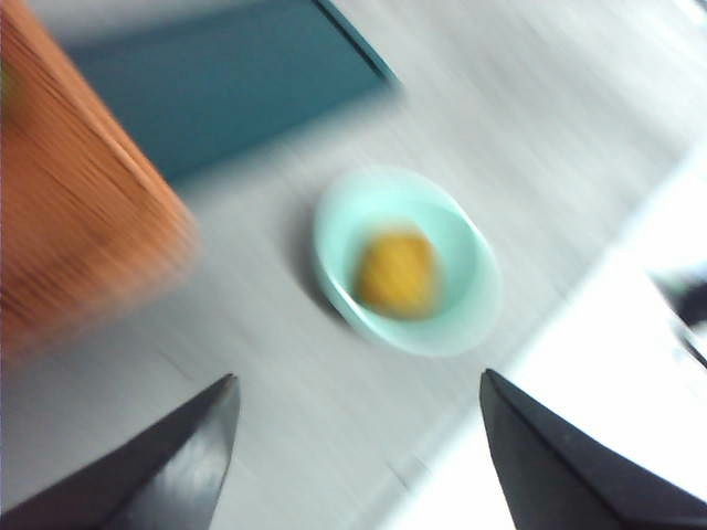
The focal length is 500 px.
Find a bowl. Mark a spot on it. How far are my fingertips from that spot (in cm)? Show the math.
Where the fingertips would meet: at (365, 386), depth: about 12.3 cm
Bowl: at (373, 198), depth: about 38.3 cm
Ahead = object depth - fingertip depth = 38.3 - 12.3 = 26.0 cm
Right of the fingertips: about 0.8 cm
Down from the fingertips: about -8.1 cm
Distance = sqrt(ahead^2 + right^2 + down^2) = sqrt(26.0^2 + 0.8^2 + (-8.1)^2) = 27.2 cm
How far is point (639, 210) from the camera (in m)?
0.53
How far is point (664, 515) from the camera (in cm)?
6.7
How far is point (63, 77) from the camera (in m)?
0.27
